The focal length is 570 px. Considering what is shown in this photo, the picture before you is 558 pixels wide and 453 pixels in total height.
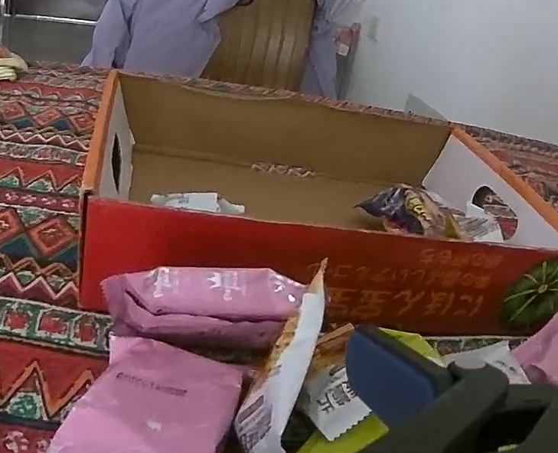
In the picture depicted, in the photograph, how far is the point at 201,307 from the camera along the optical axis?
235 mm

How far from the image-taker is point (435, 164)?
1.820 ft

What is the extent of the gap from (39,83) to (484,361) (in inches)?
21.47

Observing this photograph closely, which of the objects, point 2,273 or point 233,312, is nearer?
point 233,312

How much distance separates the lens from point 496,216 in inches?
18.11

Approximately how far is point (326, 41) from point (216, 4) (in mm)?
281

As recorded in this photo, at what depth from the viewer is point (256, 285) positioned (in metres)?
0.242

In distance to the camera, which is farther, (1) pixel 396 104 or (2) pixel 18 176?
(1) pixel 396 104

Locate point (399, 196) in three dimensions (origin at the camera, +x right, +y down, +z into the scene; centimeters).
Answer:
(9.4, -2.2, 44.0)

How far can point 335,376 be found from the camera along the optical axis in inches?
9.63

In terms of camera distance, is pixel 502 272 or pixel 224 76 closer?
pixel 502 272

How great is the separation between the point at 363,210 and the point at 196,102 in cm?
17.2

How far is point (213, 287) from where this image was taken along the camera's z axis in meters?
0.237

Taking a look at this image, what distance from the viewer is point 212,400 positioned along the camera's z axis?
0.230 meters

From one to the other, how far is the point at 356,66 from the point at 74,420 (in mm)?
2119

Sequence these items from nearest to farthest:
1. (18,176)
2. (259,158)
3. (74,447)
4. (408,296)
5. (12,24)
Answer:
(74,447) < (408,296) < (18,176) < (259,158) < (12,24)

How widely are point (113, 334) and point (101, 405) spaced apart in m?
0.049

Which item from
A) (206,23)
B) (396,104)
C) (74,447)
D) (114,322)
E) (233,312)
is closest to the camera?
(74,447)

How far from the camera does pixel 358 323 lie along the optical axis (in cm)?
33.3

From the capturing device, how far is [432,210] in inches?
16.23

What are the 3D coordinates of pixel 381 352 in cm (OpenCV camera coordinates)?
(2.4, 2.8, 12.5)

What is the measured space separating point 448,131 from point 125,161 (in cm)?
31.2

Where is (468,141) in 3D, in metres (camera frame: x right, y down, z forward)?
(0.181, -0.076, 0.518)
